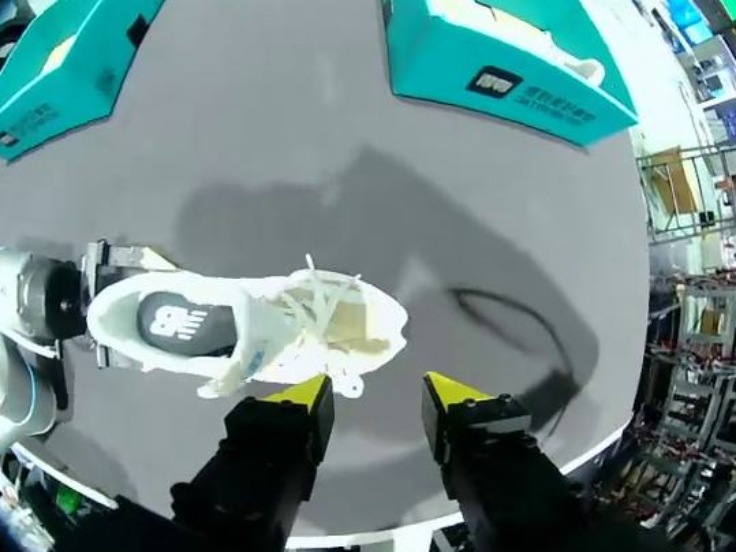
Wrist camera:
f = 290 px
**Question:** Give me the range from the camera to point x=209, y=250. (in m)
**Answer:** 0.274 m.

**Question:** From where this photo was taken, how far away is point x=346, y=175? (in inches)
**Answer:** 11.8 in.

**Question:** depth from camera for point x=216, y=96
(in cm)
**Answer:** 26.8 cm.

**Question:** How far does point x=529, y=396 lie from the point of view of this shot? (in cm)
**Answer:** 35.6 cm.

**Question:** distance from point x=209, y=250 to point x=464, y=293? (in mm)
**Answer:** 292 mm.

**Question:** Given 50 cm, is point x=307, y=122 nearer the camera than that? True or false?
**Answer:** True.

